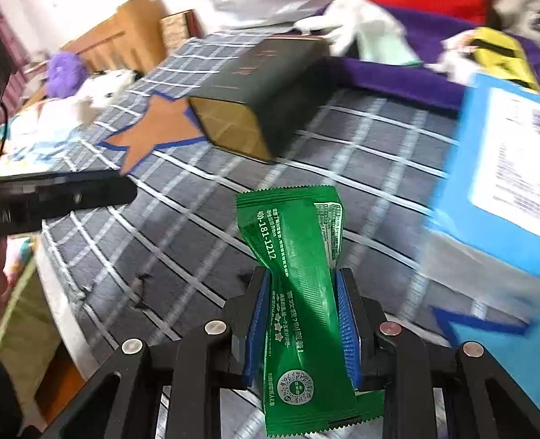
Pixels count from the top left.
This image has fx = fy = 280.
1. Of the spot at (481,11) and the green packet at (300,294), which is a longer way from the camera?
the spot at (481,11)
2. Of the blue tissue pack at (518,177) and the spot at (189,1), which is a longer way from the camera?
the spot at (189,1)
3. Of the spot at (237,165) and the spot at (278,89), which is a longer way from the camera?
the spot at (237,165)
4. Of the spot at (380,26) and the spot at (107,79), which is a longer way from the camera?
the spot at (107,79)
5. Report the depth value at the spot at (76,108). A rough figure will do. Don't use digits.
eight hundred four millimetres
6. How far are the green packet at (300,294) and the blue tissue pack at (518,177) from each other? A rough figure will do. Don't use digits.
one hundred twenty-four millimetres
